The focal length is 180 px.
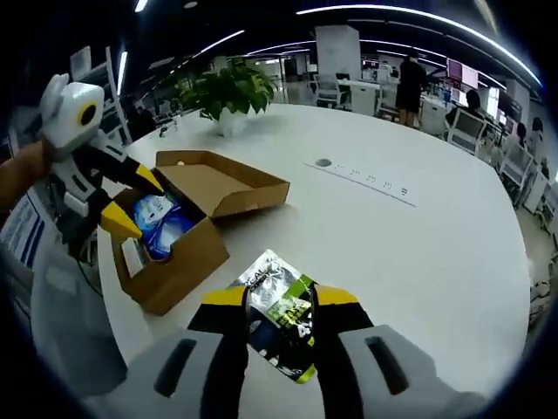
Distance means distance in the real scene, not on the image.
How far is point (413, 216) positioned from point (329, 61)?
571.8cm

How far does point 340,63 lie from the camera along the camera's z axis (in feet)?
12.62

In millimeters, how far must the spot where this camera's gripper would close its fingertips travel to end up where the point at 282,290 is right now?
110

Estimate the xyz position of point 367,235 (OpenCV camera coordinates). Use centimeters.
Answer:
(14.3, 4.7, 27.3)

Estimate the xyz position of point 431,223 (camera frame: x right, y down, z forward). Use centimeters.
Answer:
(29.3, 3.2, 26.5)

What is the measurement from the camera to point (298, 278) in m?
0.23

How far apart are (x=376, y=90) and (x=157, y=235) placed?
10.302ft

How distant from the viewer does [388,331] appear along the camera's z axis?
49 millimetres

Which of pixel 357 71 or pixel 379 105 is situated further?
pixel 357 71

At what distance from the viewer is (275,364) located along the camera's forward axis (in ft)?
0.49

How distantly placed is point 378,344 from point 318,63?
605.8cm

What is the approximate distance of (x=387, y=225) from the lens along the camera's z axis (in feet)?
0.92

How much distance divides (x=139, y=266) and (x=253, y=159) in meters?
0.41

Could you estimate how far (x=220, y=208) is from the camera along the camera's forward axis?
21.5cm

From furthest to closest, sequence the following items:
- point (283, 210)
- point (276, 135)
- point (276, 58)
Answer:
point (276, 58) > point (276, 135) > point (283, 210)

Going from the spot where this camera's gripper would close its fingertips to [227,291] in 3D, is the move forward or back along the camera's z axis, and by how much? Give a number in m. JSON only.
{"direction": "back", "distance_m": 0.035}

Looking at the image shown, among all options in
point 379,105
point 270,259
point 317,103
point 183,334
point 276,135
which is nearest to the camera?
point 183,334

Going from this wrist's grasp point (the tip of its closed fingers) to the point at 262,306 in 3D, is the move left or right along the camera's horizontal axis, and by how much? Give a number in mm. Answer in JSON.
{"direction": "left", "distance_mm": 33}

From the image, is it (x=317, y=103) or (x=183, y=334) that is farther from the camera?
(x=317, y=103)

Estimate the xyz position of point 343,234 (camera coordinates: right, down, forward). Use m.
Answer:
(0.102, 0.045, 0.282)

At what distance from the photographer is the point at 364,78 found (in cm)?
390.3

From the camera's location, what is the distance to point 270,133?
2.133ft

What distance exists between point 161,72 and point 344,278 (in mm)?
7345

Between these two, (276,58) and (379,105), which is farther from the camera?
(276,58)

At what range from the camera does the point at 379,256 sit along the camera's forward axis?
0.24 m

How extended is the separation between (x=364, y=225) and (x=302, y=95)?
202.64 inches

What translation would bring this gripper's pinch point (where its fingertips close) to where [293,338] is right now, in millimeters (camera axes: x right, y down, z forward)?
(5, 98, 46)
